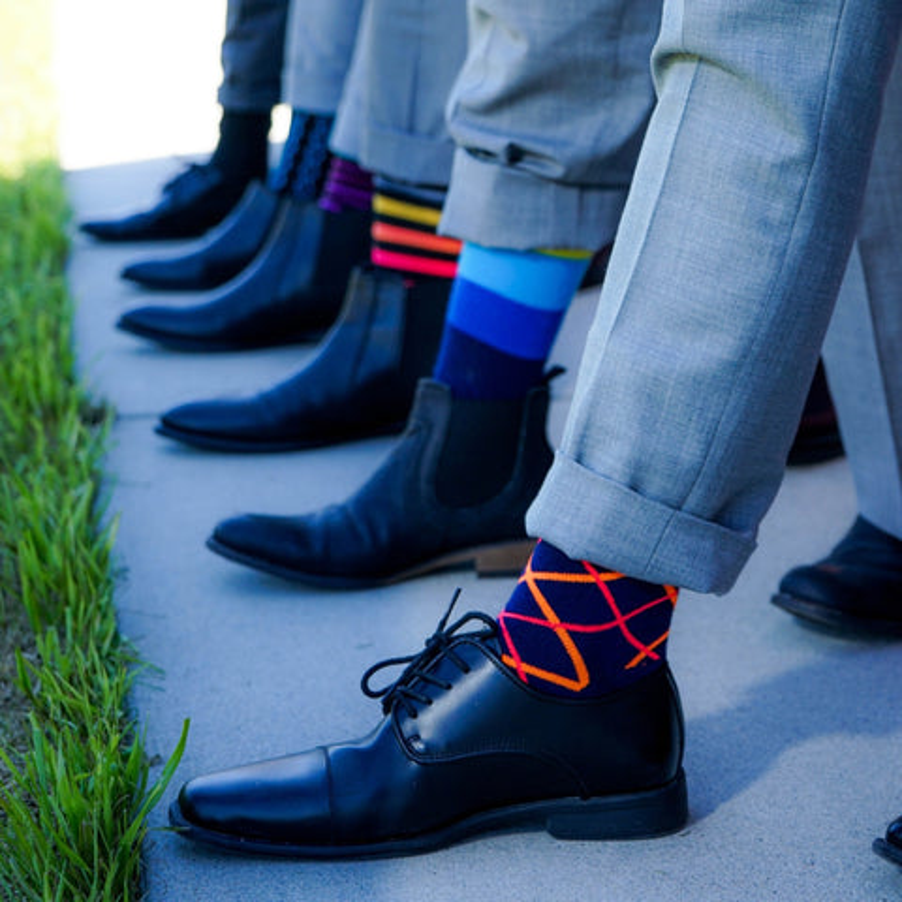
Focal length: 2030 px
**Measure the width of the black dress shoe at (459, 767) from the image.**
12.2 cm

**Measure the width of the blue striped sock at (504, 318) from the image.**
8.4 cm

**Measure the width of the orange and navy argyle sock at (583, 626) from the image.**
9.6 cm

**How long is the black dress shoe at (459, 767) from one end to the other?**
29.7 cm

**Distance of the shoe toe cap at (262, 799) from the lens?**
115.7 cm

